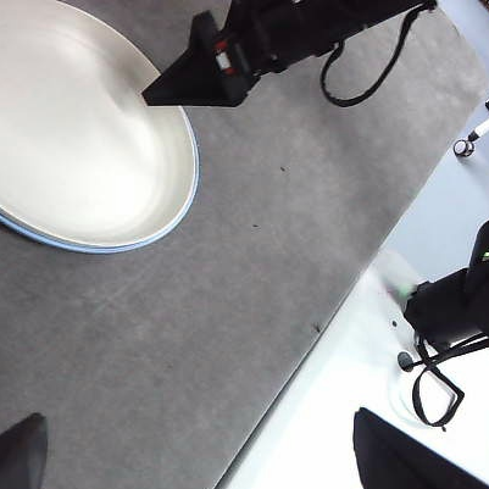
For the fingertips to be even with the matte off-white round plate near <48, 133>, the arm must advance 327 mm.
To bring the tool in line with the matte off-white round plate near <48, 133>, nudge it left.
